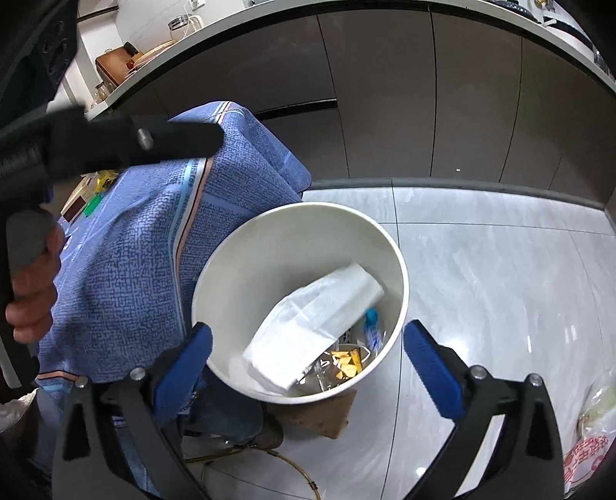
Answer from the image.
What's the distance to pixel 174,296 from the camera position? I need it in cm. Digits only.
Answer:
17.8
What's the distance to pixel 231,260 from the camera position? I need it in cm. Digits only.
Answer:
25.3
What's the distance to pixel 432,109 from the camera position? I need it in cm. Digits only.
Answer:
60.0
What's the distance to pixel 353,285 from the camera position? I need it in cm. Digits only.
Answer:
26.5
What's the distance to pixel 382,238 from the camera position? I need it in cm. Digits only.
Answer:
20.7
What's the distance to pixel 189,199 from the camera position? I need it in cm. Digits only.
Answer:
17.5
